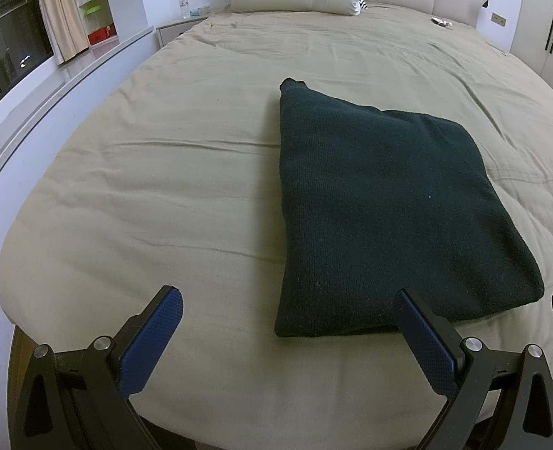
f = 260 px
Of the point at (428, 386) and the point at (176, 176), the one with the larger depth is the point at (176, 176).
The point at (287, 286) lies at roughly 0.17 meters from the camera.
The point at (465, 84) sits 0.39 meters from the camera.
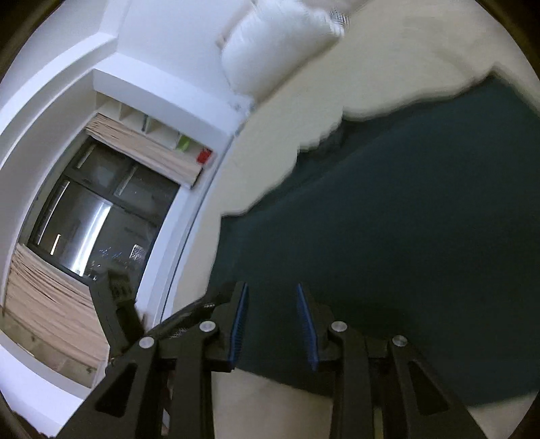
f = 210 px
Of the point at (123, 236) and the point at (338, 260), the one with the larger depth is the point at (123, 236).
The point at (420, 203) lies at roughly 0.13 meters from the camera.
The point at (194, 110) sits 1.60 meters from the camera.
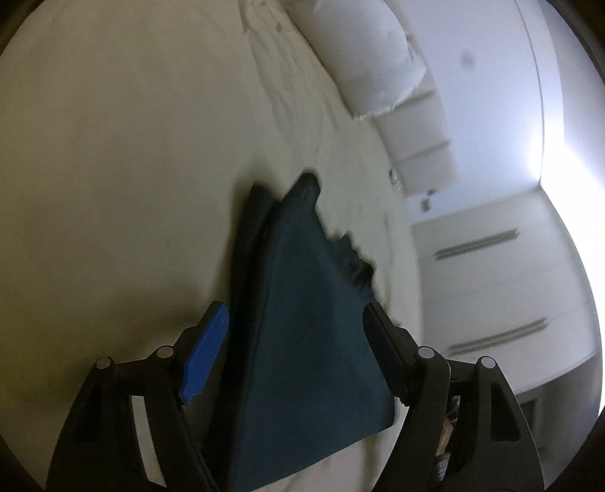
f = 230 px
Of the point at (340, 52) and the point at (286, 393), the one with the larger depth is the point at (340, 52).
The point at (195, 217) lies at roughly 0.15 meters from the camera.
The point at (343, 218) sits 0.41 meters from the camera.
